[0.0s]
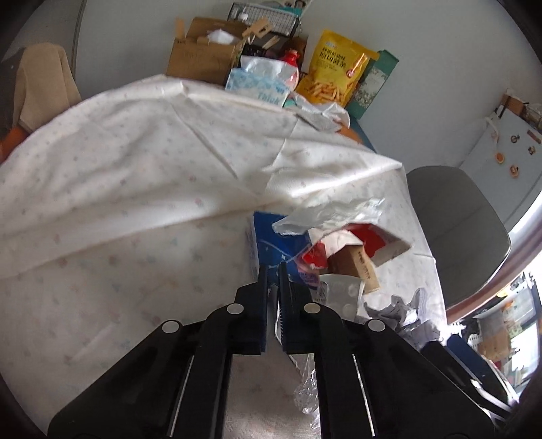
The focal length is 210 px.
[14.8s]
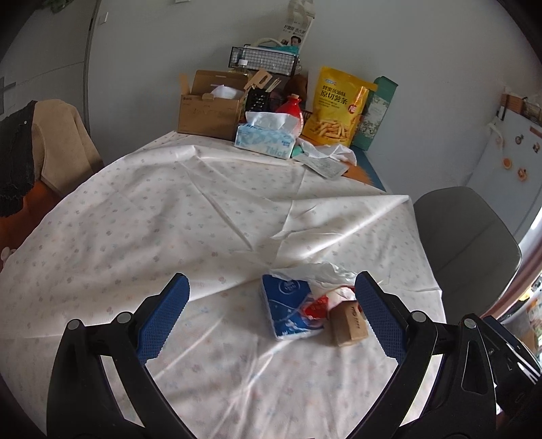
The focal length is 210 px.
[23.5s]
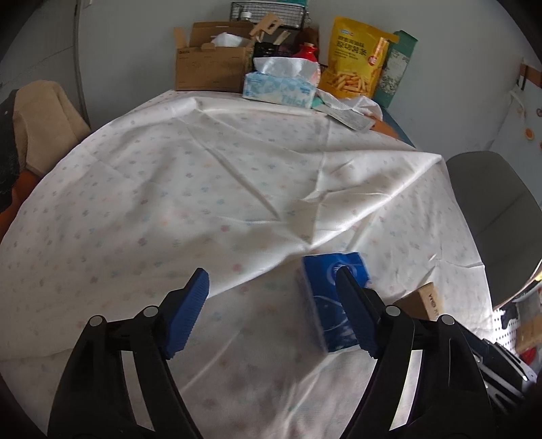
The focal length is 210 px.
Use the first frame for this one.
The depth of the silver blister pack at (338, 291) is 131 mm.
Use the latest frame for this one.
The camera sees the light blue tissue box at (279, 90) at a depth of 350 mm.
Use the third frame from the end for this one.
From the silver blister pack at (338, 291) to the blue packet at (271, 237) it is 66 mm.
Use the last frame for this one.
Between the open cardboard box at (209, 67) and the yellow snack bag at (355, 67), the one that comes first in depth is the open cardboard box.
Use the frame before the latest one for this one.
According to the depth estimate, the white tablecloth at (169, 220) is 266 mm from the camera.
